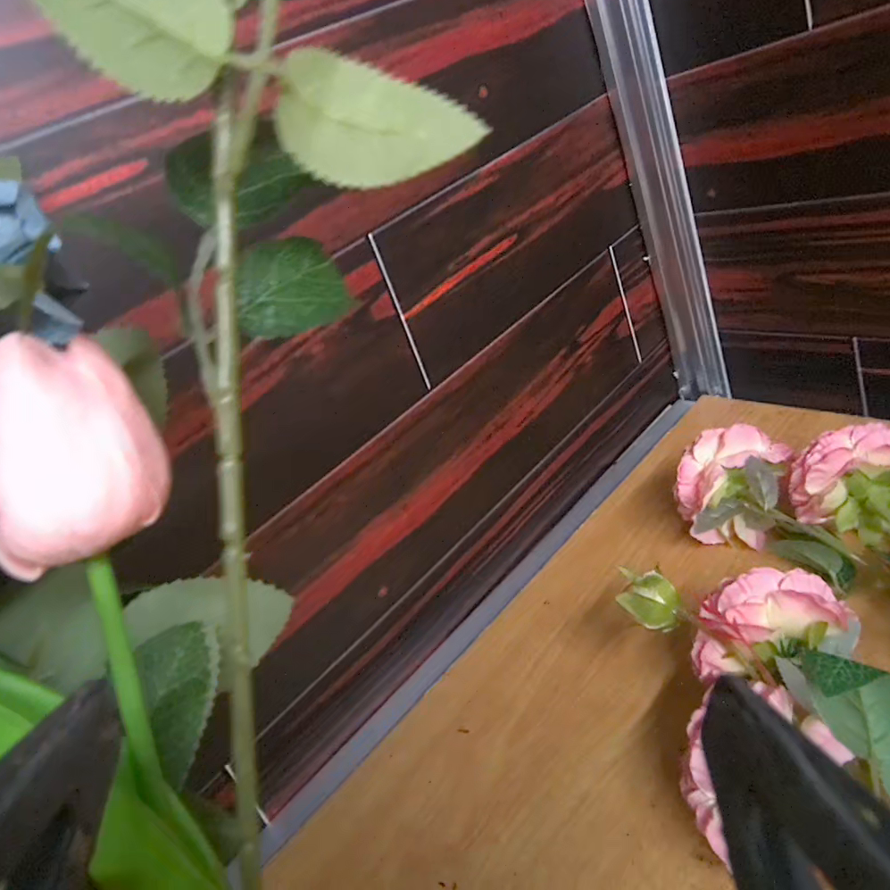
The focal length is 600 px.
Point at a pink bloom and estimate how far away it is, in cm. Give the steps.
Location: (70, 456)
Opposite edges: (11, 333), (97, 553)
Size in pixels = √((97 − 11)² + (553 − 333)²) = 236 px
Physical size ≈ 4.2 cm
Distance = focal length × physical size ÷ size in pixels = 600 × 4.2 ÷ 236 = 10.7 cm
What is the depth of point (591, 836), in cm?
28.8
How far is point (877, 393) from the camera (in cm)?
47.5
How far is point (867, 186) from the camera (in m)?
0.416
